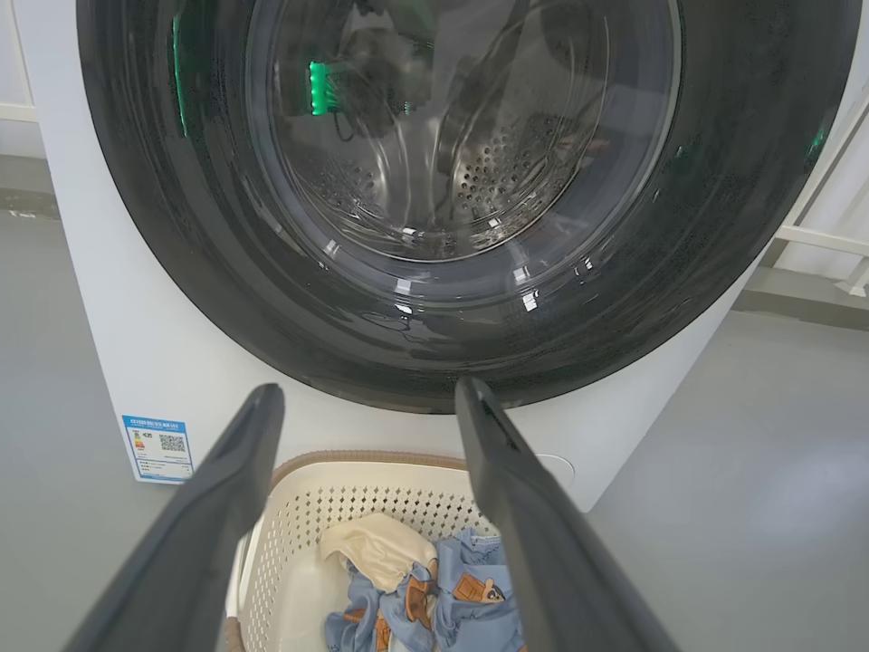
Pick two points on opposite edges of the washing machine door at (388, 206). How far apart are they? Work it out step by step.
True size ≈ 42.9 cm
Edges: (126, 206), (790, 206)
Size in pixels = 790 − 126 = 664 px
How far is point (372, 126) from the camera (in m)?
0.328
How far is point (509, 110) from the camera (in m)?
0.321
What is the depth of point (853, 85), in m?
0.279
